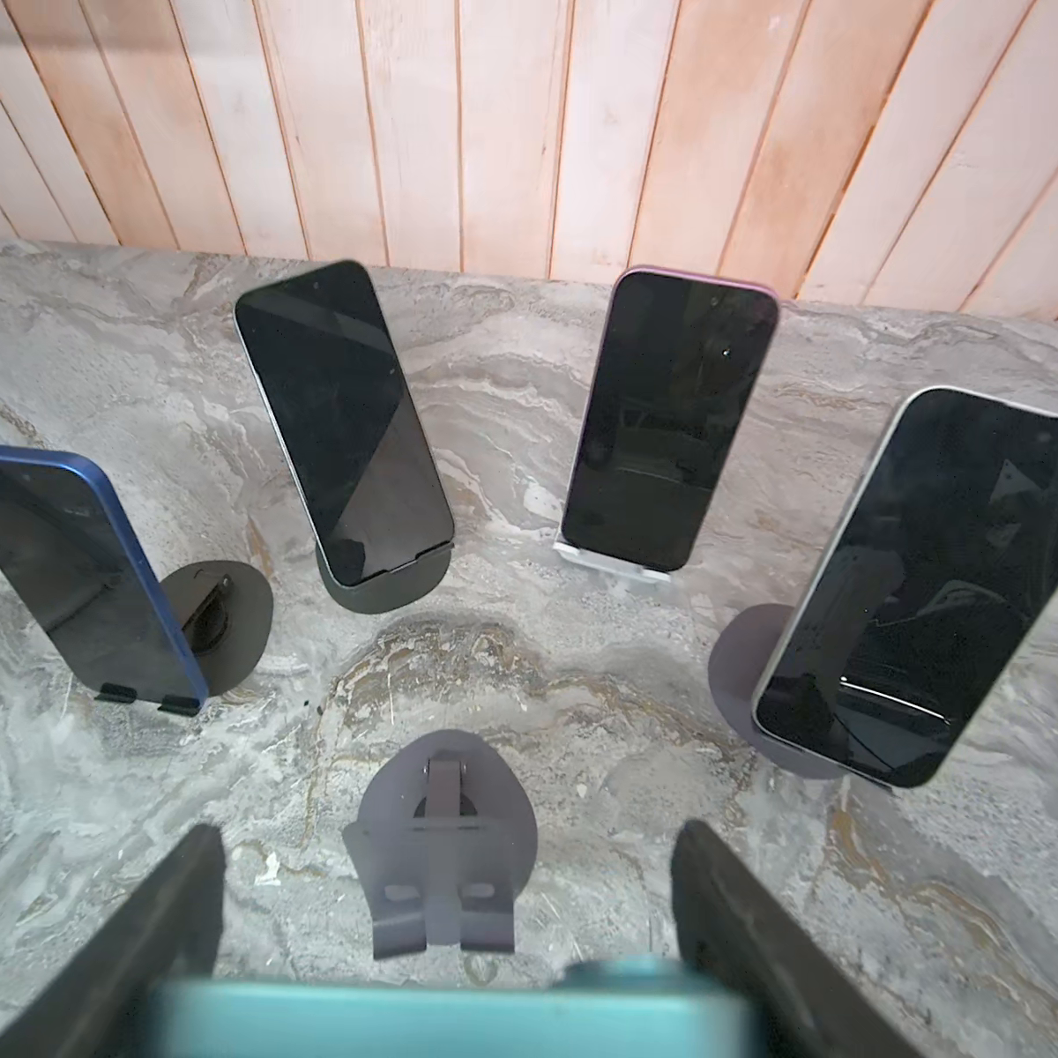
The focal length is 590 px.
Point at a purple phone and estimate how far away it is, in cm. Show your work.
Pixel: (667, 415)
Edge pixels: (616, 561), (705, 277)
Span in the image = sqrt((705 - 616)**2 + (561 - 277)**2) = 298 px
True span ~ 14.6 cm
Distance from the camera = focal length * true span / span in the image = 590 * 14.6 / 298 = 28.9 cm
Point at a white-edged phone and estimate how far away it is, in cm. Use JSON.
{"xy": [942, 585], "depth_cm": 22.2}
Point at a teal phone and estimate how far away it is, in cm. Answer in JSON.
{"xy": [445, 1012], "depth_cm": 5.8}
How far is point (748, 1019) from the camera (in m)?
0.064
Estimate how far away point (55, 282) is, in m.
0.549
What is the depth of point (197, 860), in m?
0.085
